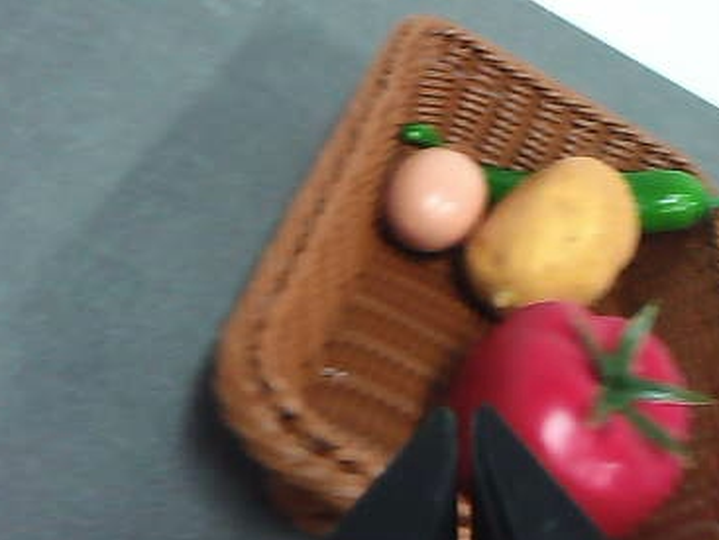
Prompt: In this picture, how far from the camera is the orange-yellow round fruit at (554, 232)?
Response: Somewhere near 34.3 centimeters.

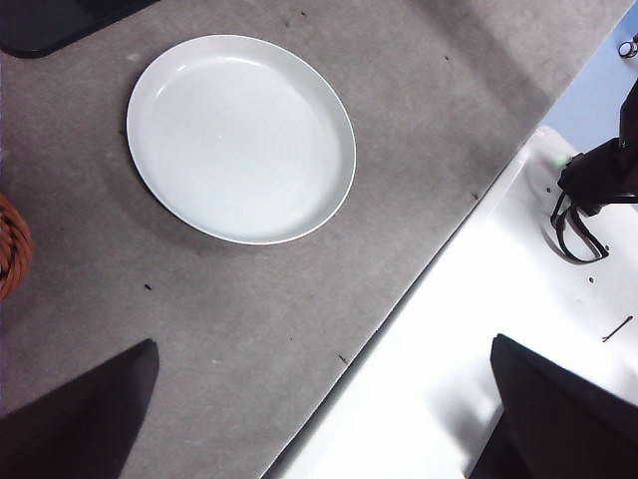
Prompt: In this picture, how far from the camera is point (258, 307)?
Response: Somewhere near 35.1 centimeters.

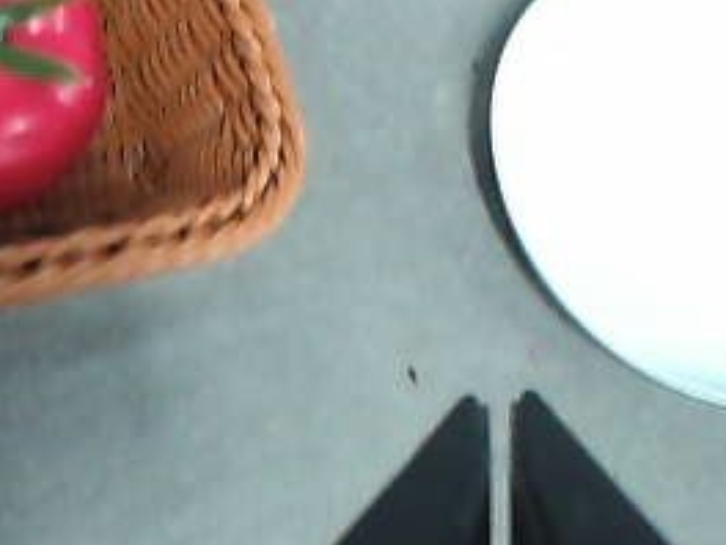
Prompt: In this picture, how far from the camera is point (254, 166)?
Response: Somewhere near 35.5 centimeters.

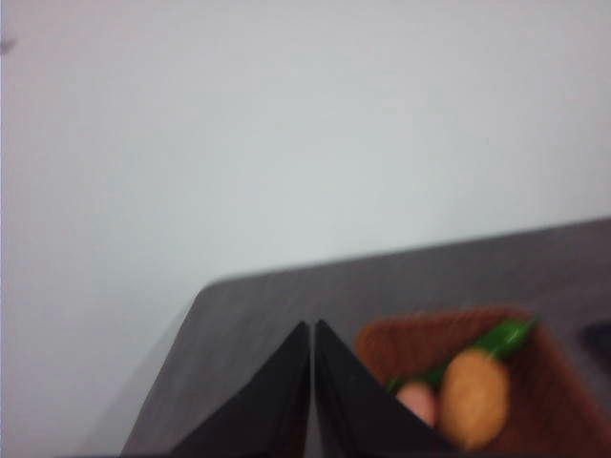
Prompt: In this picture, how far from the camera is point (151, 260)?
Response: Somewhere near 77.6 centimeters.

